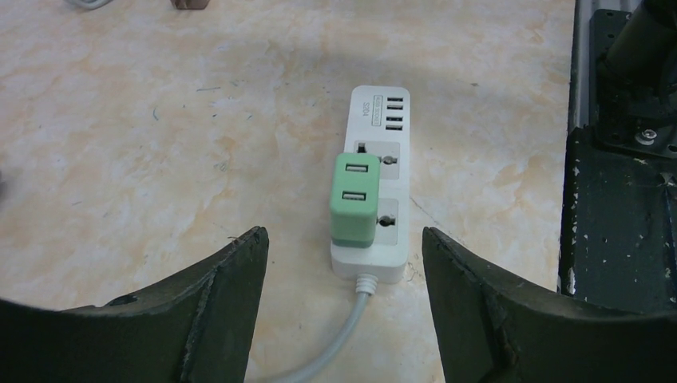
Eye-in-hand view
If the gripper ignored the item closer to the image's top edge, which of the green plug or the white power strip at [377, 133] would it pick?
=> The green plug
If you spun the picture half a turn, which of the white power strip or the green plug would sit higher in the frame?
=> The green plug
